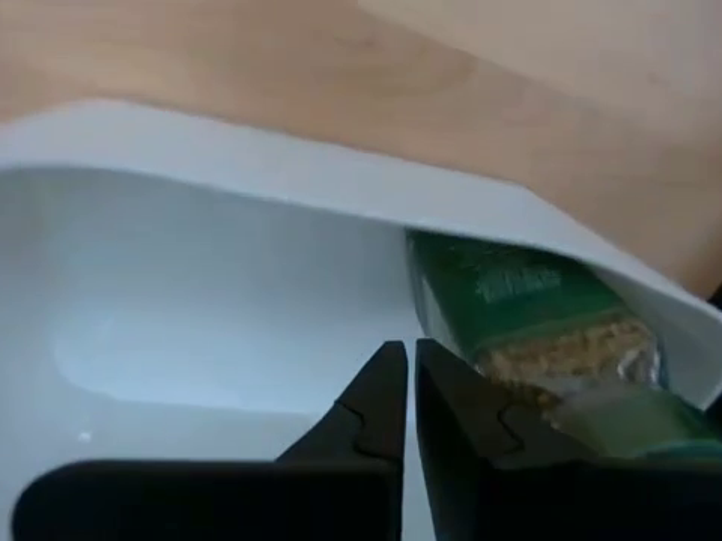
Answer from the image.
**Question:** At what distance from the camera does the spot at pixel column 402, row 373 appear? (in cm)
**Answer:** ~8.5 cm.

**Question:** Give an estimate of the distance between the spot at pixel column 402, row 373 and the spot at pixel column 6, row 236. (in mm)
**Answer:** ~135 mm.

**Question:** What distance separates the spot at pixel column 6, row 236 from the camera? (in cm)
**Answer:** ~14.8 cm.

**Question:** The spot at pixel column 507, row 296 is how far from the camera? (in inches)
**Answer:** ~4.8 in.

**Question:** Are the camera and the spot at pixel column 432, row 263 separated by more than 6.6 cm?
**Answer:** Yes.

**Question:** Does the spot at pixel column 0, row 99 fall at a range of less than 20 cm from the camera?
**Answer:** Yes.

